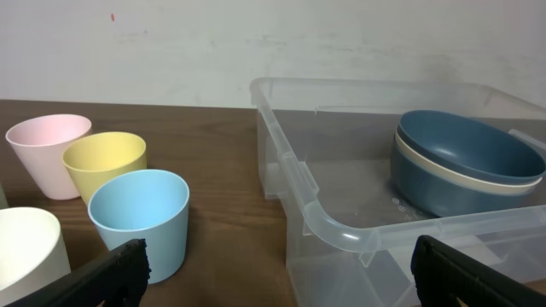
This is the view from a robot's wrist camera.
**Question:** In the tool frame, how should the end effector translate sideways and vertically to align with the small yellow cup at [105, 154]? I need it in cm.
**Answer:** 19.3cm left, 6.6cm down

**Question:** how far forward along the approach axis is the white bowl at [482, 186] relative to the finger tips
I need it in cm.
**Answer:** approximately 18.8cm

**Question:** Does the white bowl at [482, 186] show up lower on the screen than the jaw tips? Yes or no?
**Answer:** no

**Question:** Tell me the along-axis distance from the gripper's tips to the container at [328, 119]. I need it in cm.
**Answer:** approximately 32.5cm

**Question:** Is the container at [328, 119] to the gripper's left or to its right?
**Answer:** right

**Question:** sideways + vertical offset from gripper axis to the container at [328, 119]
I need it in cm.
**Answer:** 8.0cm right, 6.4cm down

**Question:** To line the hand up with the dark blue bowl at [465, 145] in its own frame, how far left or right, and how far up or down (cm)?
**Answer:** 28.8cm right, 9.9cm down

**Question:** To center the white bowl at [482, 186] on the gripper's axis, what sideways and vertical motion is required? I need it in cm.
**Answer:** 23.1cm right, 9.4cm down

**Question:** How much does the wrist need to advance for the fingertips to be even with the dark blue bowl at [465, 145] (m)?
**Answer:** approximately 0.310m

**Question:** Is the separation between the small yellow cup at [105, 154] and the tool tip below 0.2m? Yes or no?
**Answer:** no

